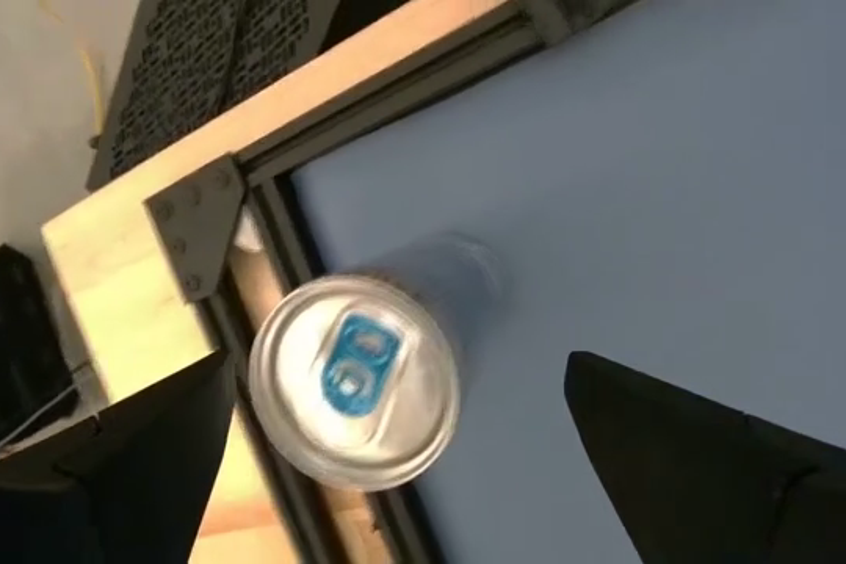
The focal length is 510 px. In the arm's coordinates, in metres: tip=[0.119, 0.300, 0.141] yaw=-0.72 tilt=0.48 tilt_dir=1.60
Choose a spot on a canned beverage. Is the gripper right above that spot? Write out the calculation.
Canned beverage: at (365, 337)
Spot straight below the gripper: (416, 365)
Offset right in the image ≈ -0.012 m
Offset up in the image ≈ 0.006 m
Image right, in the arm's axes = (cos(yaw), sin(yaw)) = (cos(-0.72), sin(-0.72)) = (0.752, -0.659)
Image up, in the arm's axes = (-sin(yaw), cos(yaw)) = (0.659, 0.752)
Move = offset right × image right + offset up × image up = -0.012 × (0.752, -0.659) + 0.006 × (0.659, 0.752) = (-0.005, 0.012) m
Target = tip + move = (0.119, 0.300) + (-0.005, 0.012) = (0.114, 0.312) m
Distance to move = √((-0.005)² + 0.012²) = 0.013 m
Lined up (within 0.02 m)? 0.013 < 0.02, so yes
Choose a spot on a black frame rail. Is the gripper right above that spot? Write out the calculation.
Black frame rail: at (195, 209)
Spot straight below the gripper: (416, 365)
Offset right in the image ≈ -0.143 m
Offset up in the image ≈ 0.061 m
Image right, in the arm's axes = (cos(yaw), sin(yaw)) = (cos(-0.72), sin(-0.72)) = (0.752, -0.659)
Image up, in the arm's axes = (-sin(yaw), cos(yaw)) = (0.659, 0.752)
Move = offset right × image right + offset up × image up = -0.143 × (0.752, -0.659) + 0.061 × (0.659, 0.752) = (-0.067, 0.140) m
Target = tip + move = (0.119, 0.300) + (-0.067, 0.140) = (0.052, 0.440) m
Distance to move = √((-0.067)² + 0.140²) = 0.155 m
Lined up (within 0.02 m)? 0.155 ≥ 0.02, so no
